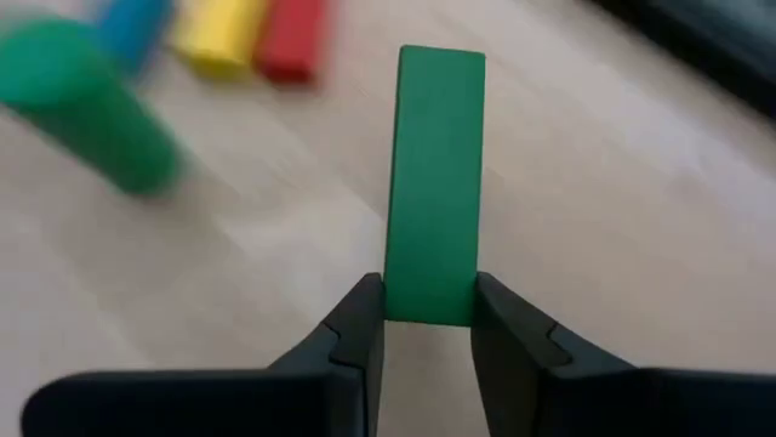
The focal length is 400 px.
Is the claim 'the green bar block near <440, 92> is nearer the camera than the yellow bar' true?
Answer: yes
If the yellow bar should be pushed away from the green cylinder near <63, 90>, do the fingers go on its right or left side in the camera image?
Answer: left
Right or left: which direction should I push the yellow bar to widen its gap from the photo's centre line?
Answer: left
If a robot cleared objects in order of distance from the camera, farthest first, would the yellow bar be cleared before the green cylinder near <63, 90>?
Answer: yes
Suppose you trimmed away the left half of the picture. Would most of the green cylinder near <63, 90> remain?
Answer: no
